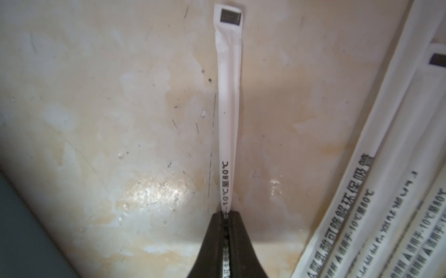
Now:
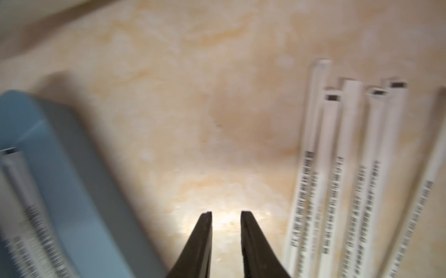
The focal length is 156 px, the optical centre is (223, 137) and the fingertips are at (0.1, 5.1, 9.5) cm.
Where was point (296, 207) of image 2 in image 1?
[323, 239]
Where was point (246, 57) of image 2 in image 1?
out of view
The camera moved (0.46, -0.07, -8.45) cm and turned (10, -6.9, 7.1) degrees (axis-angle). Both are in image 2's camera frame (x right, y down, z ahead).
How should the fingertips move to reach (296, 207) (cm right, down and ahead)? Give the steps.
Same point in image 1: (323, 239)
Lens distortion: small
Corrected for the turn = (323, 239) rotated by (-10, 6.9, -7.1) degrees = (388, 279)
Parallax in x = 388 − 296 = 92 px
Pixels from centre = 388 − 223 = 165 px
Depth = (focal length × move right − pixels from centre × move ahead) ÷ parallax = (156 × 0.46 − 165 × (-8.45)) ÷ 92 = (71.76 − (-1394.25)) ÷ 92 = 1466.01 ÷ 92 = 15.9 cm
Right of the camera ≈ 7.5 cm
Down from the camera ≈ 6.6 cm
From the fingertips = (right, down, depth) − fingertips = (7.5, 6.6, 15.9) − (0.1, 5.1, 9.5) = (7.4, 1.5, 6.4) cm
Would the fingertips close on that exact spot? no
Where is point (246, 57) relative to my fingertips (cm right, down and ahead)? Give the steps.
Same point in image 1: out of view, so can't triangulate
Estimated depth ≈ 16.8 cm
Right of the camera ≈ 2.4 cm
Down from the camera ≈ -8.0 cm
From the fingertips = (right, down, depth) − fingertips = (2.4, -8.0, 16.8) − (0.1, 5.1, 9.5) = (2.3, -13.1, 7.3) cm
Would the fingertips close on that exact spot? no
